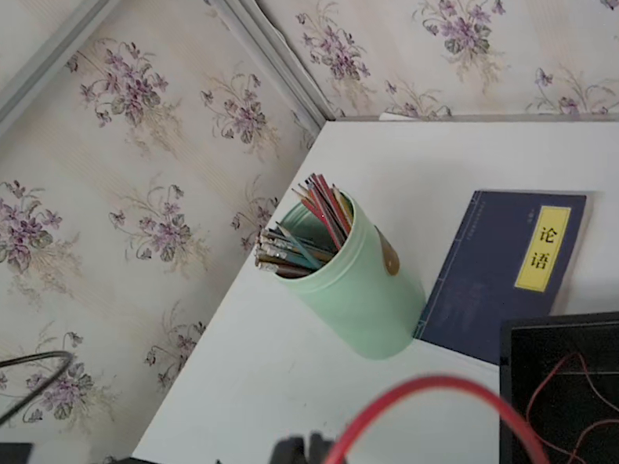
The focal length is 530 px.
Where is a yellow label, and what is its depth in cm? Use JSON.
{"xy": [545, 244], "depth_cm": 53.3}
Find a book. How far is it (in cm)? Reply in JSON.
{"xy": [504, 270], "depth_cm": 54.3}
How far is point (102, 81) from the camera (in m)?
0.711
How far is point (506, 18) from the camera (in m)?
0.614
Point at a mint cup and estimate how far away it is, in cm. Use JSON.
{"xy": [363, 293], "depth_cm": 51.3}
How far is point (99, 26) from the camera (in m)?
0.701
